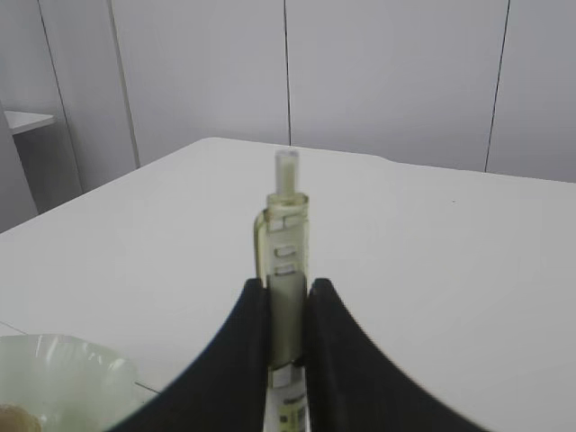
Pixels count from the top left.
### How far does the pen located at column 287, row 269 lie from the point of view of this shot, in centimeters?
That's 10.9 cm.

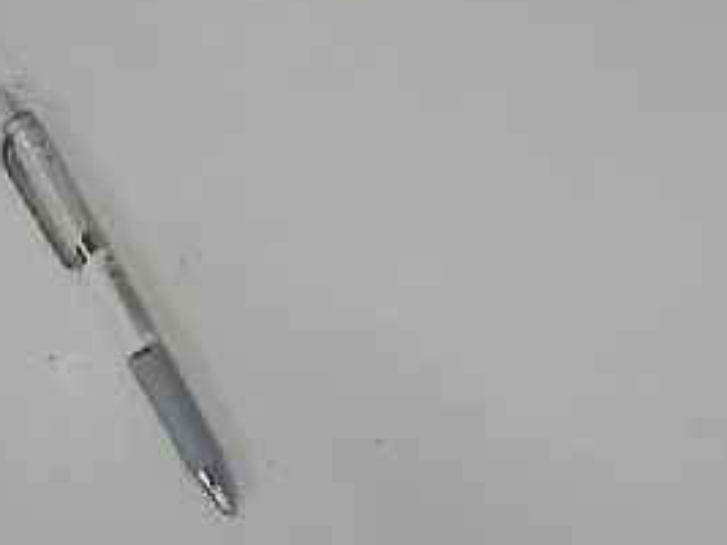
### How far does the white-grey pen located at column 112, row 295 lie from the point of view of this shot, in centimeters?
That's 39.7 cm.

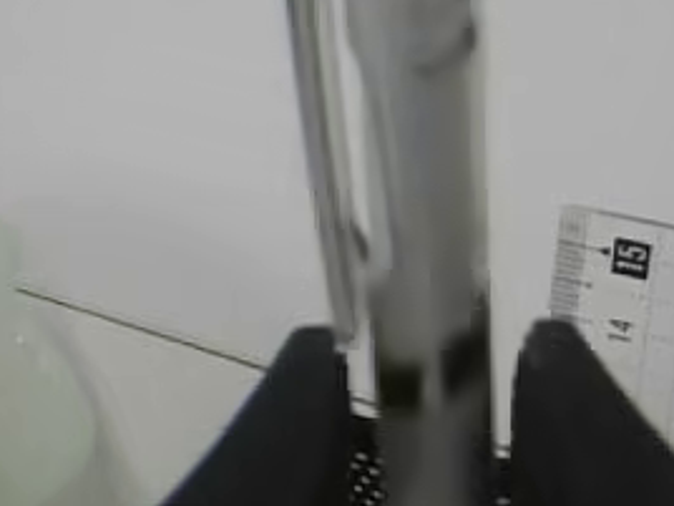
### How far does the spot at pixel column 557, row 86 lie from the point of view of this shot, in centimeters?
That's 41.2 cm.

